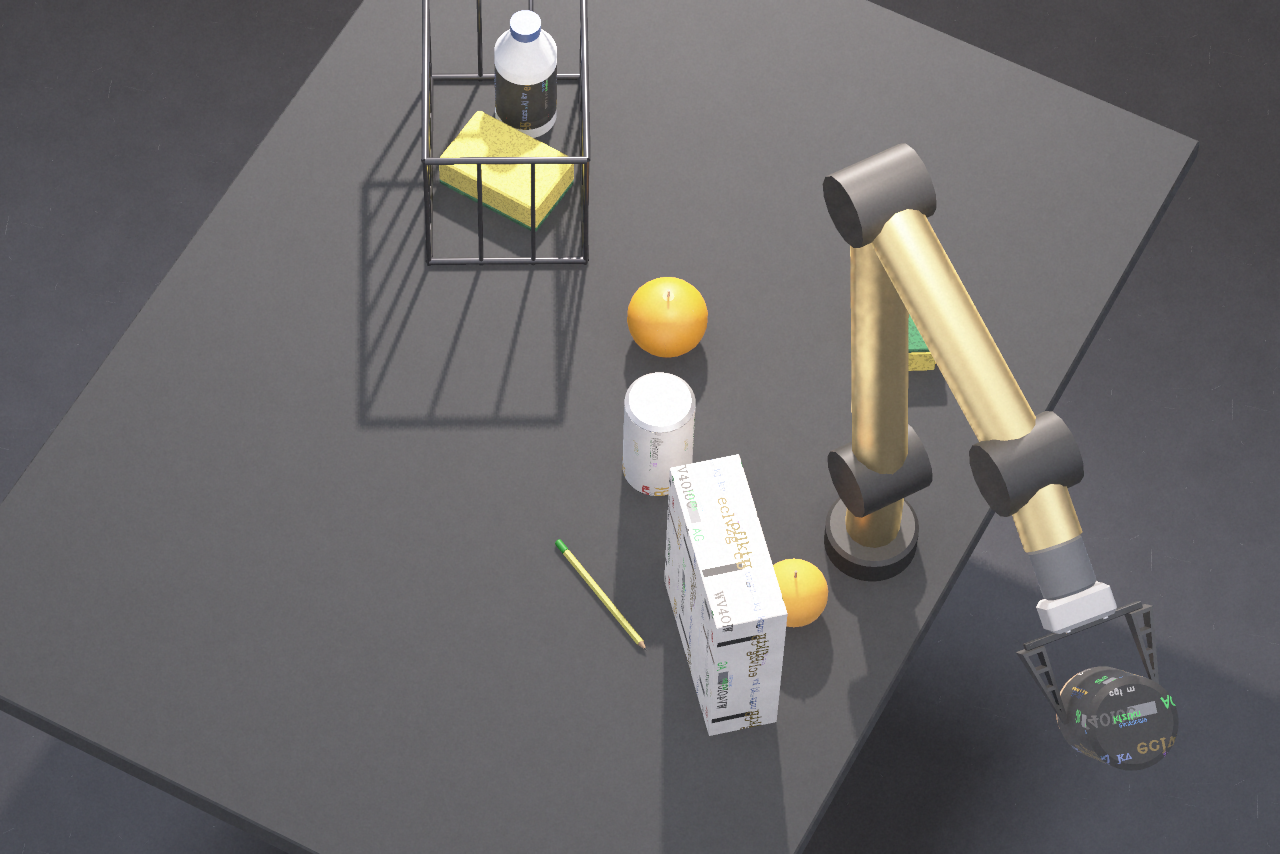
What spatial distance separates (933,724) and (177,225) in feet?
3.541

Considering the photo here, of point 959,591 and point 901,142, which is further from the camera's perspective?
point 959,591

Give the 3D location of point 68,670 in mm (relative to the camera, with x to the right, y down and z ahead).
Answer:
(-526, 224, 3803)

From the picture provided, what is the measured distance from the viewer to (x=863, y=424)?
369.8 cm

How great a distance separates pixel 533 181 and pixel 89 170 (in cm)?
108.8

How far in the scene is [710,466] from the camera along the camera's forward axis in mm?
3698

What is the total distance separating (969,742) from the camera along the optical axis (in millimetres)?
4489

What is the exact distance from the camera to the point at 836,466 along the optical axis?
12.377 feet

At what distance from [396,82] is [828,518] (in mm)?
677

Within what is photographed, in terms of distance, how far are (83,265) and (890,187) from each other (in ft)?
5.216

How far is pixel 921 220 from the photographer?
3.474 meters

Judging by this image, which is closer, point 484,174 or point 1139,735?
point 1139,735

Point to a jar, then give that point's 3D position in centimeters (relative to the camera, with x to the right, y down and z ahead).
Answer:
(1118, 718), at (39.7, 24.2, 342.8)

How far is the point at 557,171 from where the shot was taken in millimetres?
4066

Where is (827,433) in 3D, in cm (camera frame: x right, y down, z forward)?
(18.0, 0.6, 395.7)

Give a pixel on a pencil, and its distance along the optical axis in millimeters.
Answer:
[600,593], 3850 millimeters

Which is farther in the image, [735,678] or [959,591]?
[959,591]

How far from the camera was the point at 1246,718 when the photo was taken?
14.802 ft

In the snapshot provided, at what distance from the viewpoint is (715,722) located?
12.334 feet
